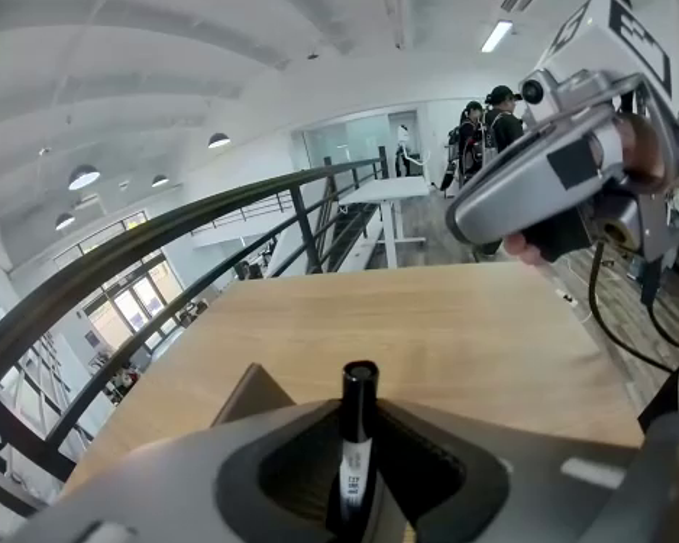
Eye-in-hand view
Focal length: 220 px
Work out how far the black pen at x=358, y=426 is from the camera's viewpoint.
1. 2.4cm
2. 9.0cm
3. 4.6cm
2

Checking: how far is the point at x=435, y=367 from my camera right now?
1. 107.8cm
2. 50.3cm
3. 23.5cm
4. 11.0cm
3

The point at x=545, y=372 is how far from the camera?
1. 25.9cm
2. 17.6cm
2

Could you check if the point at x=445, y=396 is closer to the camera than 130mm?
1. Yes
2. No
2

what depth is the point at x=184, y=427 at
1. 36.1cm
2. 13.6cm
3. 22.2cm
3

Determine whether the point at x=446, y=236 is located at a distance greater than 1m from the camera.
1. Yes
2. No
1

